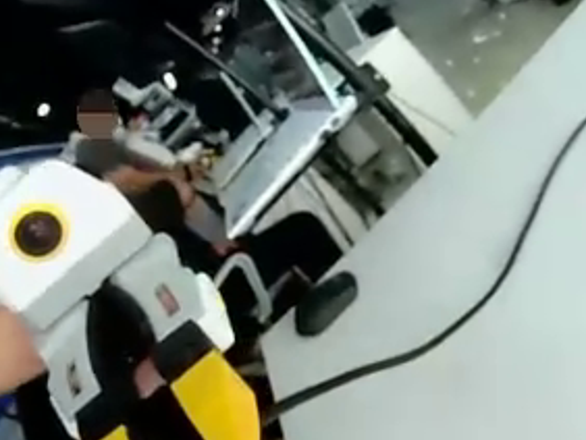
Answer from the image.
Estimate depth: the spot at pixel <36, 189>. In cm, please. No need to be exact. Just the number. 16
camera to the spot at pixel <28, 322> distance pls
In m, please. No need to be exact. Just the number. 0.17
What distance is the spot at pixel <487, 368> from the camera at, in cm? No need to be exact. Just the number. 30
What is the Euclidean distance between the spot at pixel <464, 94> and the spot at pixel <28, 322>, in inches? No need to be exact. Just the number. 122
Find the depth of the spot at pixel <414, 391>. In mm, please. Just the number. 343
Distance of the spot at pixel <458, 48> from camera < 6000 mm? Yes
